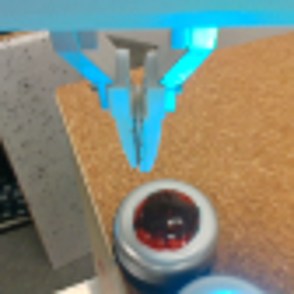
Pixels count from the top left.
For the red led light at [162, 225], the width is 37 mm.
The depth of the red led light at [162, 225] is 224 mm.
